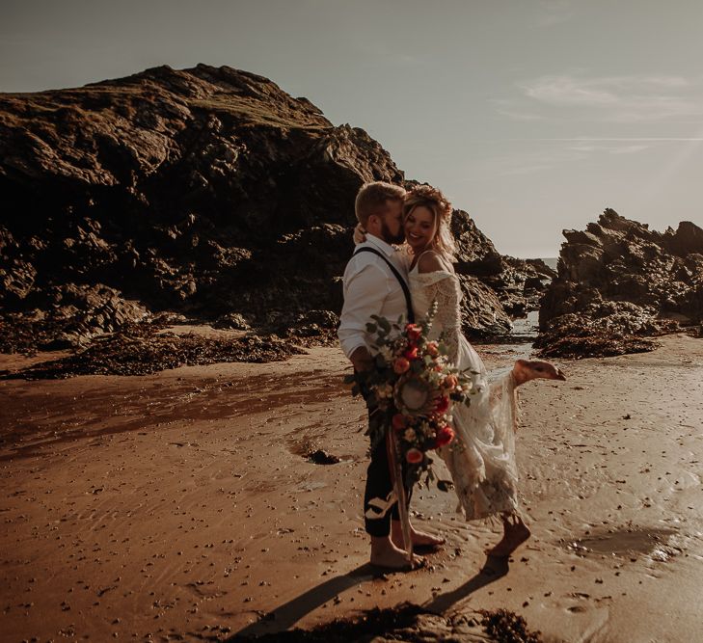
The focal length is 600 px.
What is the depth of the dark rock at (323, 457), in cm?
610.9
